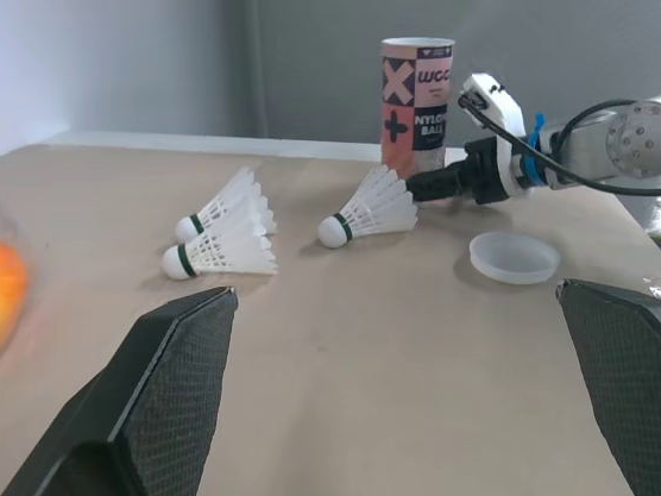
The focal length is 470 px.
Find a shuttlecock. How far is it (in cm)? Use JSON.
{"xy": [379, 207], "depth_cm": 39.7}
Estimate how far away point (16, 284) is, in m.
0.281
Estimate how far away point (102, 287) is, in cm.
32.8
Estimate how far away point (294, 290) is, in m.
0.324
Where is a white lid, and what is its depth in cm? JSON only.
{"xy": [509, 256], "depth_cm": 36.3}
